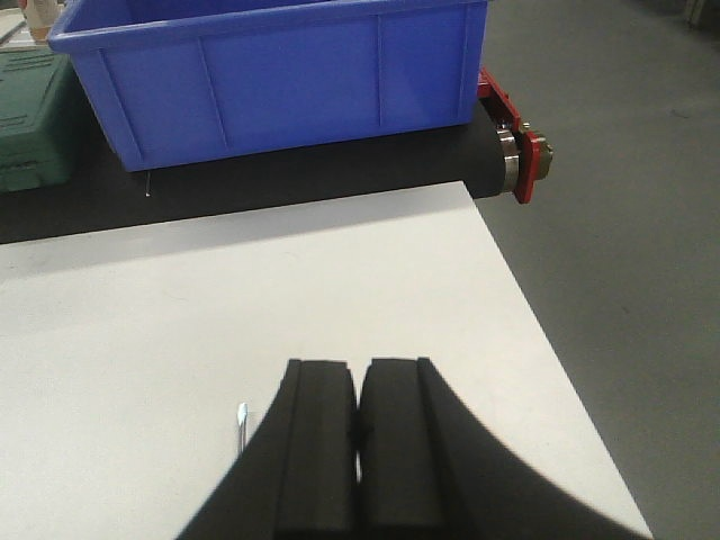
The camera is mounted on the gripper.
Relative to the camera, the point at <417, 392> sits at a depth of 10 cm.
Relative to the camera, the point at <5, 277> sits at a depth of 62 cm.
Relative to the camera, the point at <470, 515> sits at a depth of 7 cm.
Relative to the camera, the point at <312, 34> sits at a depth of 60 cm.
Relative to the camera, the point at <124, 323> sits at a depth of 56 cm.
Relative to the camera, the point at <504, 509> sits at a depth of 7 cm.
